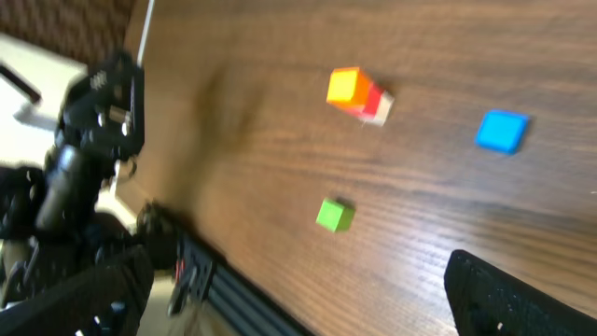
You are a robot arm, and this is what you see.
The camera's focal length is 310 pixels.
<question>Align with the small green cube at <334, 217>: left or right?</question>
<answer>right</answer>
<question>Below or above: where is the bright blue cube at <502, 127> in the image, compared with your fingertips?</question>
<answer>above</answer>
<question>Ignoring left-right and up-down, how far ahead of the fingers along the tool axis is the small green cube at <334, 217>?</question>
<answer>0.169 metres</answer>
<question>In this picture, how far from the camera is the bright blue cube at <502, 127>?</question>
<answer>0.232 metres</answer>
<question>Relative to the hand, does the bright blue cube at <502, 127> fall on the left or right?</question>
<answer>right</answer>
